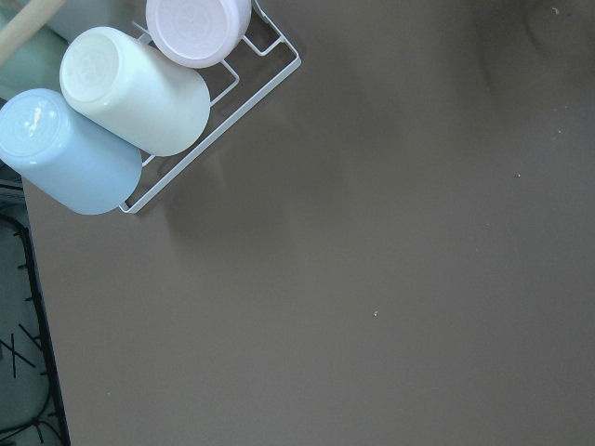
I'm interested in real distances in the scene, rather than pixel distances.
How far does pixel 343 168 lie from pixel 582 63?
0.726 ft

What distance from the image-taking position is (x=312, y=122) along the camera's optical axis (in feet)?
1.345

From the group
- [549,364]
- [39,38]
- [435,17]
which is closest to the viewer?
[39,38]

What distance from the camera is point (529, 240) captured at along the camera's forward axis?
36.9 centimetres

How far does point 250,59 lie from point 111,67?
7.18 inches

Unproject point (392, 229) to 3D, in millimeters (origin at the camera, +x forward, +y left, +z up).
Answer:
(391, -86, -3)

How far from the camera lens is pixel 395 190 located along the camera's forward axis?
392 millimetres

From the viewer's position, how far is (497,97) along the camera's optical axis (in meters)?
0.380

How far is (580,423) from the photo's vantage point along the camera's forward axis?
354 millimetres

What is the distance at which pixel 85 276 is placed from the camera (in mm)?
447

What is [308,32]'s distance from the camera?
415 mm

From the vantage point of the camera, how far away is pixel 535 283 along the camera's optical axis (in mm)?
366

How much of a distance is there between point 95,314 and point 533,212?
0.428 meters

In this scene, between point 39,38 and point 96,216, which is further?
point 96,216

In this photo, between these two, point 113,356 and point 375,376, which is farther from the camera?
point 113,356

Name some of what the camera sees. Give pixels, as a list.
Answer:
- white wire rack (222,121)

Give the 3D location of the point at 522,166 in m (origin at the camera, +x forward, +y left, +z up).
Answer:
(0.373, -0.193, 0.051)

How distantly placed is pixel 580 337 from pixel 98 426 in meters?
0.458
